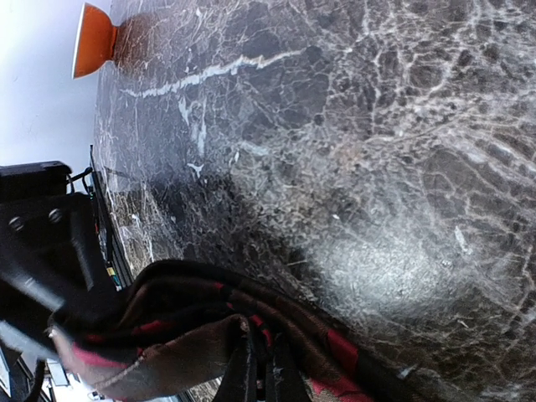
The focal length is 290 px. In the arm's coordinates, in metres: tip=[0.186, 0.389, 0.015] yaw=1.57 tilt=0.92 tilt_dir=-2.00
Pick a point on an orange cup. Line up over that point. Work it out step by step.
Orange cup: pixel (97, 33)
Where the gripper would land: (281, 337)
Error right in the image ≈ -0.319 m
Error up in the image ≈ 0.257 m
Image right, in the arm's axes = (cos(yaw), sin(yaw)) = (cos(1.57), sin(1.57)) = (0.001, 1.000)
Image up, in the arm's axes = (-sin(yaw), cos(yaw)) = (-1.000, 0.001)
Move = error right × image right + error up × image up = -0.319 × (0.001, 1.000) + 0.257 × (-1.000, 0.001) = (-0.257, -0.319) m
Target = tip + move = (0.186, 0.389) + (-0.257, -0.319) = (-0.071, 0.070) m
Length of the move = √((-0.257)² + (-0.319)²) = 0.410 m
Already lined up (within 0.02 m)? 0.410 ≥ 0.02, so no
